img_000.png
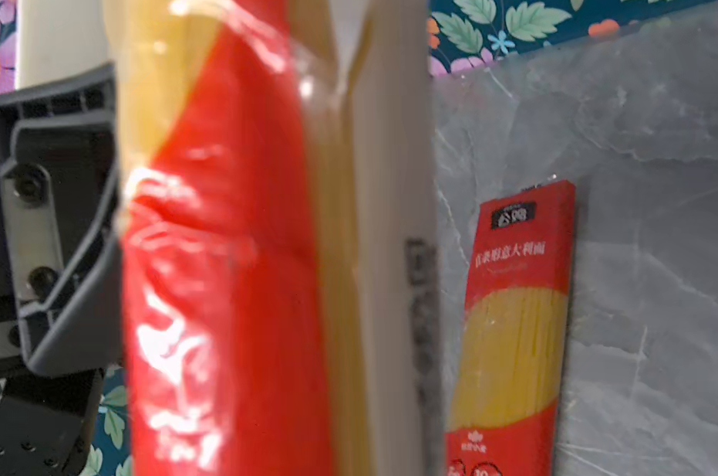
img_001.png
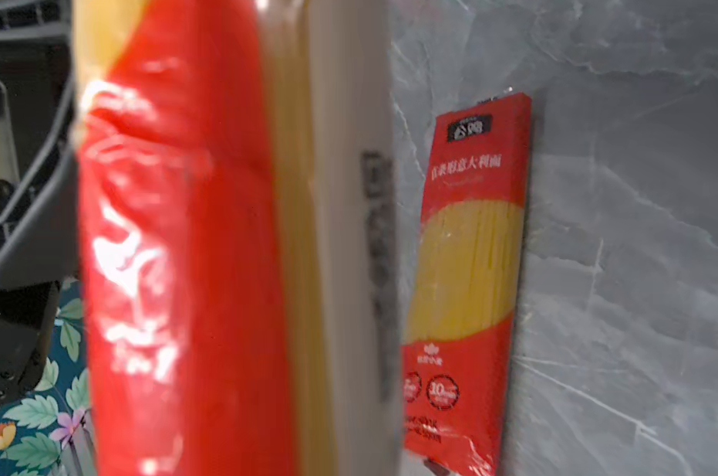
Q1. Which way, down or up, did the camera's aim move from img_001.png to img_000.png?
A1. up

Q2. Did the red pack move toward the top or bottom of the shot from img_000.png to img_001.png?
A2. top

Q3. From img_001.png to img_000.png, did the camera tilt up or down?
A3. up

